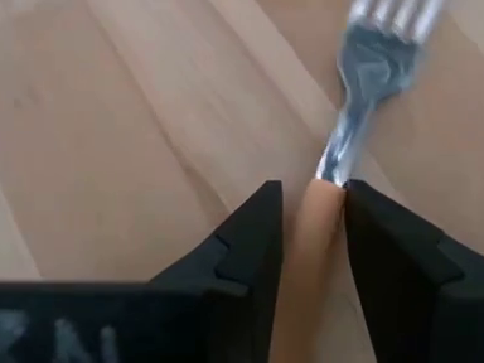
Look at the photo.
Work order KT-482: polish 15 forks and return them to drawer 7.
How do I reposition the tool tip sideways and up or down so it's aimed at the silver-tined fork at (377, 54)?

Shift it 1.6cm to the right and 3.8cm up.

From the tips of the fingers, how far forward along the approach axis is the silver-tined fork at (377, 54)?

1.0cm more.

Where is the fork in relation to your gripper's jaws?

The fork's handle is between the two black jaws of your gripper.

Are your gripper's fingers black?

Yes, your gripper's fingers are black.

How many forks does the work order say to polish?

The work order says to polish 15 forks.

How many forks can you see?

There is one fork in view.

